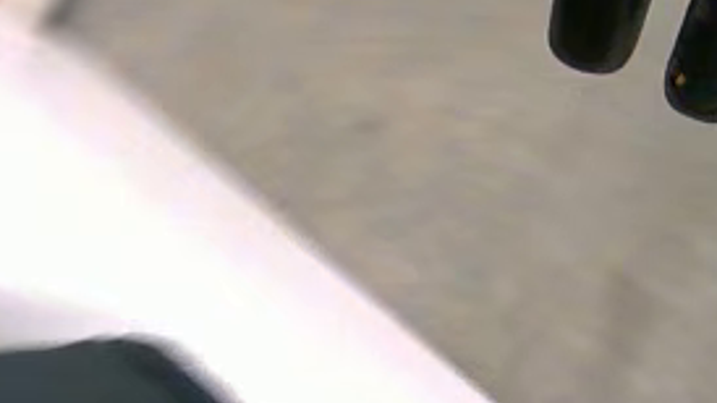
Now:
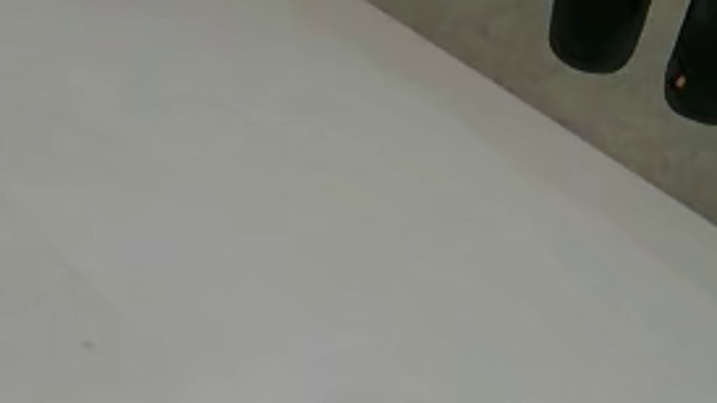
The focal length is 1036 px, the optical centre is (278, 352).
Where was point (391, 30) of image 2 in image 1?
[172, 150]
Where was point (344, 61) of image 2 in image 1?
[95, 180]
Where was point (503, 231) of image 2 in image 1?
[197, 375]
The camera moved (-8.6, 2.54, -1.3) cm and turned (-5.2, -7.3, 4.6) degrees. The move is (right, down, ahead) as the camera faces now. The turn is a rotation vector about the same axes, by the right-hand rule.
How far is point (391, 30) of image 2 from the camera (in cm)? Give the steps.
Same point in image 1: (172, 150)
Lens distortion: small
Without the rotation = (172, 150) rotated by (5.2, 7.3, -4.6) degrees = (284, 56)
Parallax in x = 284 - 391 = -107 px
Pixels from centre = 284 - 278 = 6 px
Depth = (focal length * move right - pixels from centre * move ahead) / parallax = (1036 * (-8.6) - 6 * (-1.3)) / (-107) = (-8909.6 - (-7.8)) / (-107) = -8901.8 / (-107) = 83.2 cm
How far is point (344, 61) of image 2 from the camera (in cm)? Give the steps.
Same point in image 1: (95, 180)
Lens distortion: small
Without the rotation = (95, 180) rotated by (5.2, 7.3, -4.6) degrees = (210, 95)
Parallax in x = 210 - 344 = -134 px
Pixels from centre = 210 - 278 = -68 px
Depth = (focal length * move right - pixels from centre * move ahead) / parallax = (1036 * (-8.6) - (-68) * (-1.3)) / (-134) = (-8909.6 - 88.4) / (-134) = -8998 / (-134) = 67.1 cm
